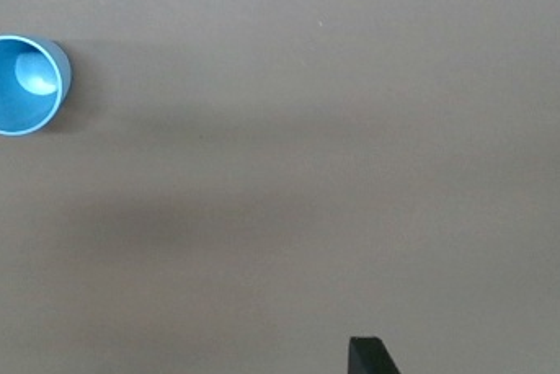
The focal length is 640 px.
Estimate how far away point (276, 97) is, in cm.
60.2
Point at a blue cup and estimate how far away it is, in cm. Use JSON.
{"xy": [15, 79], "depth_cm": 58.8}
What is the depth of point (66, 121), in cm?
60.2
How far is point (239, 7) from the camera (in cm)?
58.1
